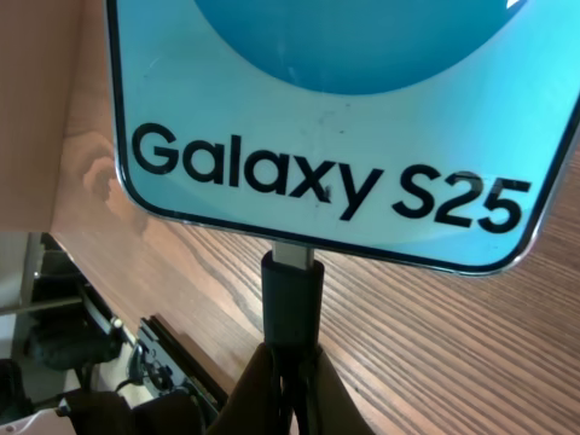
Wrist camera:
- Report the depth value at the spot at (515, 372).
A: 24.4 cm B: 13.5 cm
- A
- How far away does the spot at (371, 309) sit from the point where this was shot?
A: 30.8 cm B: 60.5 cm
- A
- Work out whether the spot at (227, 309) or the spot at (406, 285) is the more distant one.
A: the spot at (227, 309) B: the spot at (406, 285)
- A
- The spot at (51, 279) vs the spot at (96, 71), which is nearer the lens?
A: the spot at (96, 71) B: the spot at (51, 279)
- A
